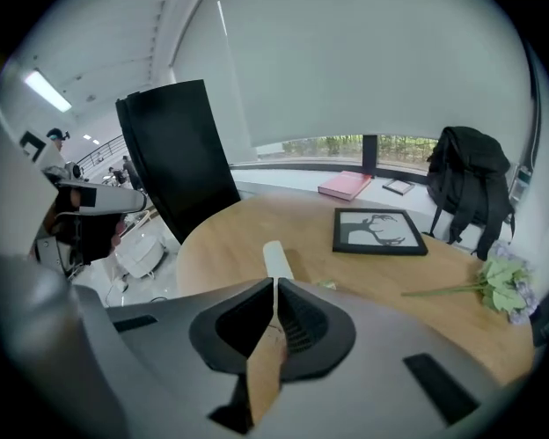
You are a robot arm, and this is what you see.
Query: How far is the spot at pixel (201, 107) from where the picture was taken?
Result: approx. 43.4 centimeters
Query: Distance of the spot at pixel (230, 222) from the lens?
Result: approx. 45.0 centimeters
Query: quick check: the spot at pixel (210, 171) or the spot at pixel (289, 222) closer to cam?
Result: the spot at pixel (289, 222)
Query: What's the camera depth reading for the spot at pixel (229, 137)?
Result: approx. 109.3 centimeters
Query: Say the depth of the spot at pixel (327, 133).
Result: approx. 59.1 centimeters
